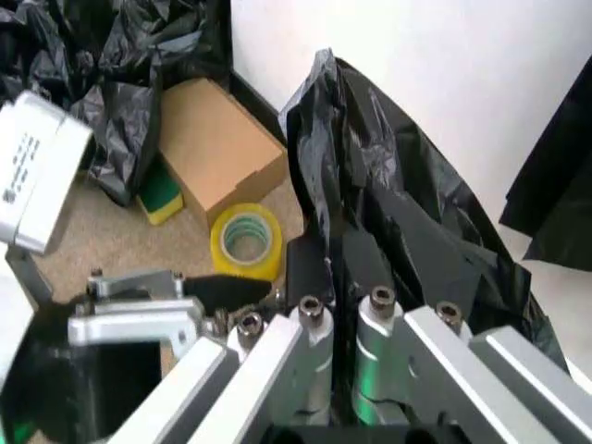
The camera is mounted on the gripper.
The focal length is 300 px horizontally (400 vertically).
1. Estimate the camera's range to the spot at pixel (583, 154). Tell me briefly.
The depth of the spot at pixel (583, 154) is 25.7 cm.
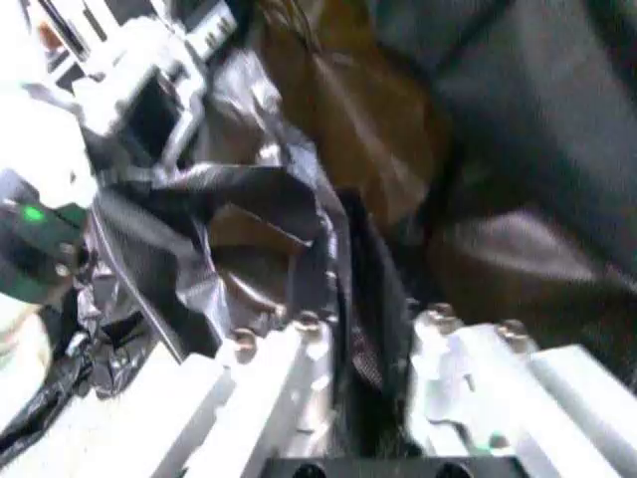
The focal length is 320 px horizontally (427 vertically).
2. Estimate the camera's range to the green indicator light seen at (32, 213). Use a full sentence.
The depth of the green indicator light seen at (32, 213) is 16.2 cm.
